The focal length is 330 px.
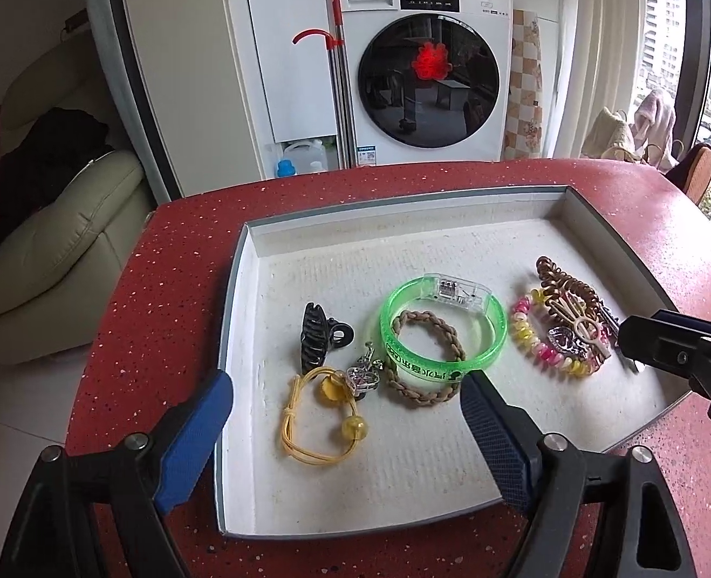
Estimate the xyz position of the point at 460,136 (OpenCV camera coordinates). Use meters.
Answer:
(0.388, -0.555, 1.090)

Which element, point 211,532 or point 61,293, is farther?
point 61,293

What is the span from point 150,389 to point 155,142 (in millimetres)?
833

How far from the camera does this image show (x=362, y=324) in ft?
0.690

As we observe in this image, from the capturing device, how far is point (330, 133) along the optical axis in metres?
1.093

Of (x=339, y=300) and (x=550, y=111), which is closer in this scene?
(x=339, y=300)

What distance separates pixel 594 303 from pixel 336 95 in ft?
2.786

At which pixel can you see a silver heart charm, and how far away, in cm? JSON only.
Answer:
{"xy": [363, 378], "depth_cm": 17.6}

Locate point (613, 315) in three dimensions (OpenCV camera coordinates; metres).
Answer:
(0.190, 0.021, 0.191)

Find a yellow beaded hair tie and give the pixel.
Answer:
[293, 421]

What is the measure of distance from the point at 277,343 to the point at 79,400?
0.170m

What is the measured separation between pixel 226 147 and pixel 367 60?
0.523 metres

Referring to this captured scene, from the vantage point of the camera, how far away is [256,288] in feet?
0.784

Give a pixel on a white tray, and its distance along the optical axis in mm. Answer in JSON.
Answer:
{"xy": [234, 346], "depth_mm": 180}

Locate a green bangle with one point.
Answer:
[496,324]

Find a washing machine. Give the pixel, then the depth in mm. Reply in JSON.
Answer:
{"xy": [428, 65], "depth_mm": 893}

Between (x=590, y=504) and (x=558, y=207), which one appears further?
(x=558, y=207)

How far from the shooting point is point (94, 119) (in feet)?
2.490

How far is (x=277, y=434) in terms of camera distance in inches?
6.45

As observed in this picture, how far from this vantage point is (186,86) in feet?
2.088

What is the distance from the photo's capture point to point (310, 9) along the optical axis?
0.753m

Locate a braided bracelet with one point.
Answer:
(425, 316)

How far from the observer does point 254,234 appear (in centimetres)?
24.5
